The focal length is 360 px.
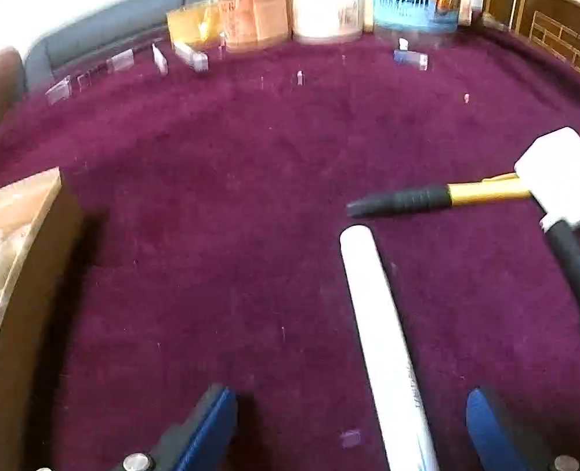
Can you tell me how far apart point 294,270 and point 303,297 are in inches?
0.57

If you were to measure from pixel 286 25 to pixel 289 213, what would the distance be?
0.301 meters

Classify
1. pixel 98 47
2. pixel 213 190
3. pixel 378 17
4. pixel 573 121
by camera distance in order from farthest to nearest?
pixel 98 47
pixel 378 17
pixel 573 121
pixel 213 190

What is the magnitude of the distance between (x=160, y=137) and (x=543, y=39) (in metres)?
1.237

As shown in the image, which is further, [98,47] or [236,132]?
[98,47]

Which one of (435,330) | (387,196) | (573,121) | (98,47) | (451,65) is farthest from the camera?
(98,47)

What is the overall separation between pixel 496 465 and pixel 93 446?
14.1cm

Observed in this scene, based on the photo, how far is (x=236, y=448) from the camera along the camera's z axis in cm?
10.3

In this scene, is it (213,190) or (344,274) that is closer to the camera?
(344,274)

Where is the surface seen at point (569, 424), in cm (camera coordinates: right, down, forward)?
(10.1, 6.5, 8.6)

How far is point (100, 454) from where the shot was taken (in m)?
0.104

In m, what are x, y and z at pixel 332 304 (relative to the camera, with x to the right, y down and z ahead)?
(0.016, 0.027, 0.136)

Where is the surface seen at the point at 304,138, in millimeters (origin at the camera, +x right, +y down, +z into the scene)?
(8, -61, 217)

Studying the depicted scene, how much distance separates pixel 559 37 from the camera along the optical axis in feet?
2.455

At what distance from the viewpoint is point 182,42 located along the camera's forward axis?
1.428 feet

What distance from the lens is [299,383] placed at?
116 mm

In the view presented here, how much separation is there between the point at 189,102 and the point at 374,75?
155 mm

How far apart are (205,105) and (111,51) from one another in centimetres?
43.0

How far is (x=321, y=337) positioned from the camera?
0.127 metres

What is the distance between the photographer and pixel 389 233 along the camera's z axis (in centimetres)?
15.7

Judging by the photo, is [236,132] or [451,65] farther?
[451,65]

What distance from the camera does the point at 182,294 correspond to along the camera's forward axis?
0.149 m

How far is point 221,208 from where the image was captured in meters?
0.183
